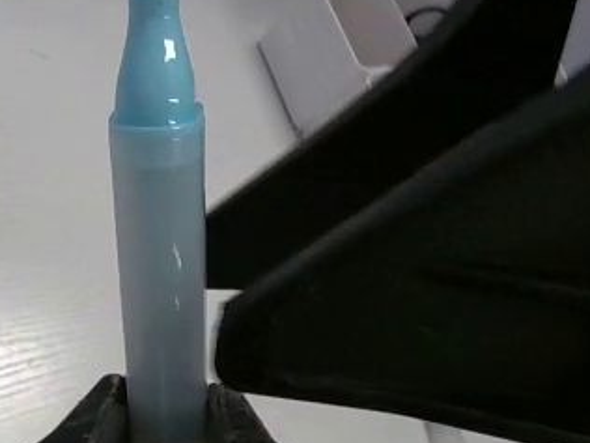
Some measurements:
Give me the depth of the surface at (127, 423). Use mm. Leave out the unit.
110

From this vantage point, how far off is the surface at (323, 71), in mm? Leave out the unit.
542

distance from the surface at (323, 71) to the surface at (90, 412), in mm? Leave out the unit.
452

Determine whether the surface at (4, 94) or the surface at (422, 425) is closer to the camera.
surface at (4, 94)

Out of the surface at (251, 107) and the surface at (90, 412), which is closer in?
surface at (90, 412)

